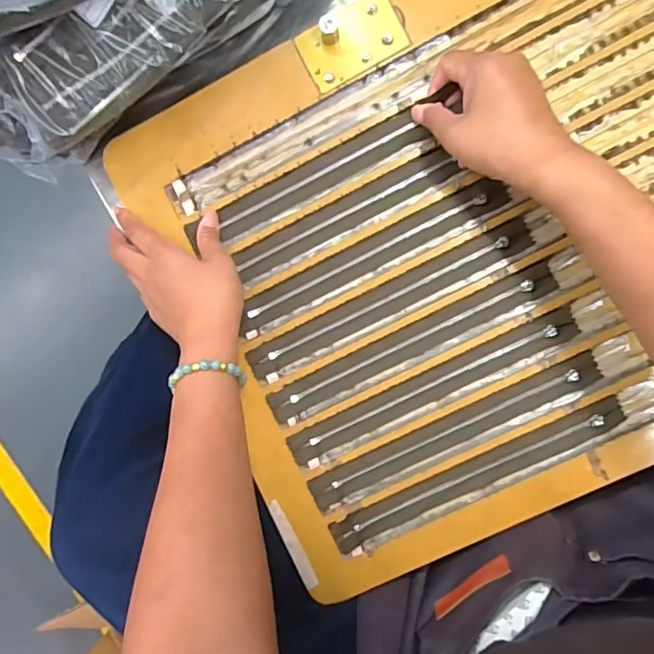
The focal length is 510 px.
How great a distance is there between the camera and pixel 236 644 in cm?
28.2

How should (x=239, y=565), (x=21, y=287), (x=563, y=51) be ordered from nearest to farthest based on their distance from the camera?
(x=239, y=565)
(x=563, y=51)
(x=21, y=287)

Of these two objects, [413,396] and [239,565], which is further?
[413,396]

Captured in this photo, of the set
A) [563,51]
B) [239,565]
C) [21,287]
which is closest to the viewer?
[239,565]

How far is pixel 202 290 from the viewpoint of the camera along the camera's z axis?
39.0 cm

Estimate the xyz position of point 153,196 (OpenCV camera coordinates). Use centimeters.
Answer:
(-15.3, -11.5, 45.0)

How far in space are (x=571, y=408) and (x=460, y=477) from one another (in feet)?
0.35

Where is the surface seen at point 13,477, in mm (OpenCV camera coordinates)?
(-698, 334, 1136)

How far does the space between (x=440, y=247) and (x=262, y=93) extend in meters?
0.20

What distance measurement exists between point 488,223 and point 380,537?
0.923ft

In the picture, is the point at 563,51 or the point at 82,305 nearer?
the point at 563,51

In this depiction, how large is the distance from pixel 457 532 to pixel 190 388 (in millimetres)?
254

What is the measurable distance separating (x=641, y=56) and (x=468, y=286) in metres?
0.23

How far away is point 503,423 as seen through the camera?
0.43m

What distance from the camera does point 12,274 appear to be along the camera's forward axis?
132.6 centimetres

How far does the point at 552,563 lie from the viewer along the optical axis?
359 millimetres

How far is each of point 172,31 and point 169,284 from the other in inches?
7.81

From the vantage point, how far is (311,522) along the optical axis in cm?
43.7

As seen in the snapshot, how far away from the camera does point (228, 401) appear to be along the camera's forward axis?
36.3 centimetres

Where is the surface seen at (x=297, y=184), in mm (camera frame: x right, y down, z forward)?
(-25, -124, 444)

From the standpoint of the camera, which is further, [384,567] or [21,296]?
[21,296]

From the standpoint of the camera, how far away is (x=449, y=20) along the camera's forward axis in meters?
0.42

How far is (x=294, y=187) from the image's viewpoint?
44.4 centimetres
